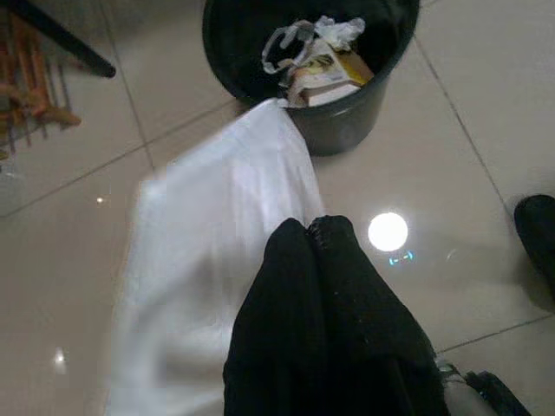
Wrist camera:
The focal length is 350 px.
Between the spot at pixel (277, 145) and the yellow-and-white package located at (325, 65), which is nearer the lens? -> the spot at pixel (277, 145)
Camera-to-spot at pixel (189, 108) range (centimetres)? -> 71.9 centimetres
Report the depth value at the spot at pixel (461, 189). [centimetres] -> 59.3 centimetres
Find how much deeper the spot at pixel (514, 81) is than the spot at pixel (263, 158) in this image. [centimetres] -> 45.7 centimetres
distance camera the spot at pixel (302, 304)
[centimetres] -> 6.2 centimetres
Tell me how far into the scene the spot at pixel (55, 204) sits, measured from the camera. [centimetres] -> 76.9 centimetres
